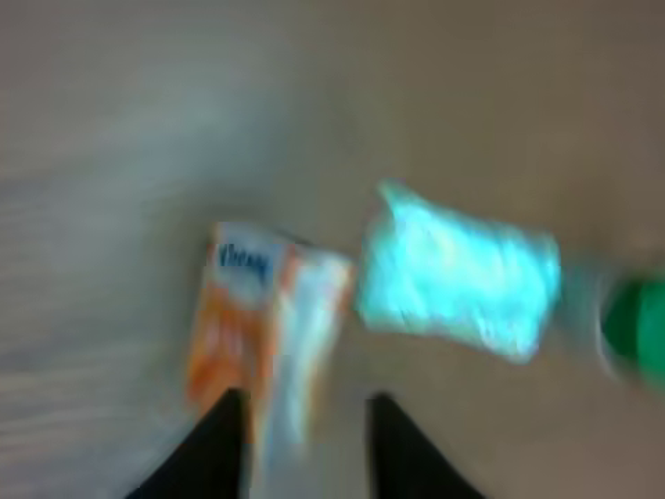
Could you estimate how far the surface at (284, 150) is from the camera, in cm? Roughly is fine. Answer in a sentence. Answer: From the lens, the surface at (284, 150) is about 27 cm away.
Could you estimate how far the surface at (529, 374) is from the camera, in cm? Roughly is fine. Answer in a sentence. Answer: From the lens, the surface at (529, 374) is about 33 cm away.
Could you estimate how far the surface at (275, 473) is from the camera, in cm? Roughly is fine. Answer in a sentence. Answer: From the lens, the surface at (275, 473) is about 29 cm away.
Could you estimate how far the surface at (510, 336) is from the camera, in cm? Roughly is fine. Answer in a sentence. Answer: From the lens, the surface at (510, 336) is about 28 cm away.
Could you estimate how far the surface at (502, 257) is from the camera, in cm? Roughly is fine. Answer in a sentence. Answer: From the lens, the surface at (502, 257) is about 28 cm away.
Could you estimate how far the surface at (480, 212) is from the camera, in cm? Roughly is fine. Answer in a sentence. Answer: From the lens, the surface at (480, 212) is about 30 cm away.
